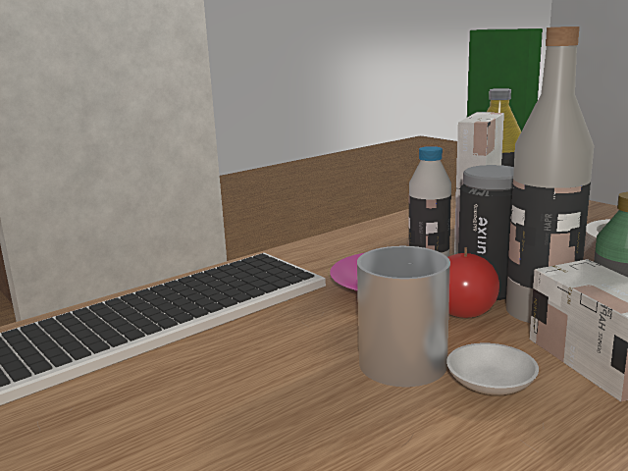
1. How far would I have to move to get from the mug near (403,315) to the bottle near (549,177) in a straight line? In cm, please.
21.4 cm
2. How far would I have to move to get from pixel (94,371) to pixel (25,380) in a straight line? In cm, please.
6.4 cm
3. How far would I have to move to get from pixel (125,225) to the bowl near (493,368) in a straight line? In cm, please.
162.1 cm
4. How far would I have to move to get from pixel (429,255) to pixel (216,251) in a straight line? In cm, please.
170.0 cm
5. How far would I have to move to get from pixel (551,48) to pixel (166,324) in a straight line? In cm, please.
47.9 cm
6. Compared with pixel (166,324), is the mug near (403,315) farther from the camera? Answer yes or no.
no
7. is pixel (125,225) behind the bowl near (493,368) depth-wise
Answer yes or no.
yes
